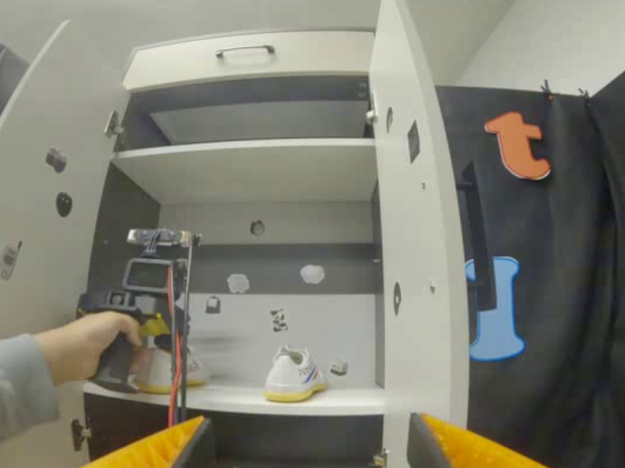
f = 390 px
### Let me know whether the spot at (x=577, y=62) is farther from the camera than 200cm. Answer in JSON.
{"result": false}

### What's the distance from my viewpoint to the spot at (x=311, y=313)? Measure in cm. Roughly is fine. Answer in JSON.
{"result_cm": 81}

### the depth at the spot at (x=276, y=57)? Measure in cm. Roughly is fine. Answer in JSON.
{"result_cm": 71}

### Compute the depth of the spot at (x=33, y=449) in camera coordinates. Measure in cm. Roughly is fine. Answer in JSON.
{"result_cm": 31}

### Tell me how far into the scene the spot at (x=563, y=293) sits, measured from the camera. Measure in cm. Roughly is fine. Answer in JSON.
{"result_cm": 94}

